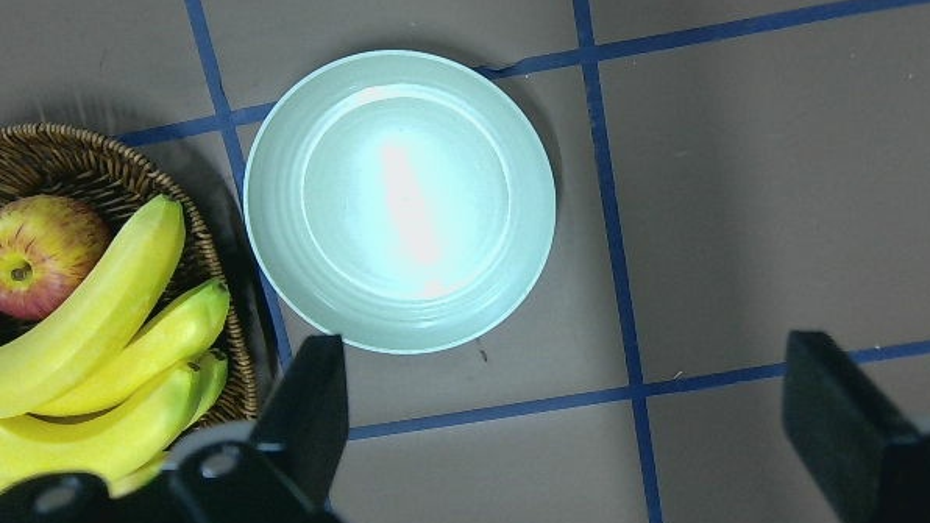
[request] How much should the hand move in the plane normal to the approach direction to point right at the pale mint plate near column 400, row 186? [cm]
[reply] left 9.1, then down 3.7
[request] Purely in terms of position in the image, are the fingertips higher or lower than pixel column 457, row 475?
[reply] higher
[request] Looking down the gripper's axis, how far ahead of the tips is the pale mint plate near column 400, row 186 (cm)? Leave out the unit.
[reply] 31.0
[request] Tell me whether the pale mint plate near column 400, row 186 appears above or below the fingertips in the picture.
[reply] above
